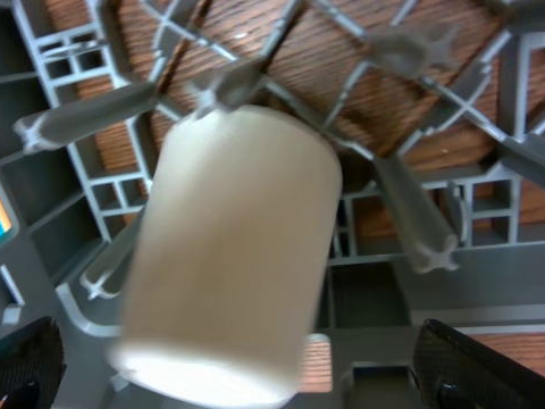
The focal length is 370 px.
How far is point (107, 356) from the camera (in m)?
0.160
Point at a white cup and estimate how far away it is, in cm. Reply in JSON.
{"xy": [231, 238], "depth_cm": 10.9}
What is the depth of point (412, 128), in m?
0.163
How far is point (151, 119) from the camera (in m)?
0.187
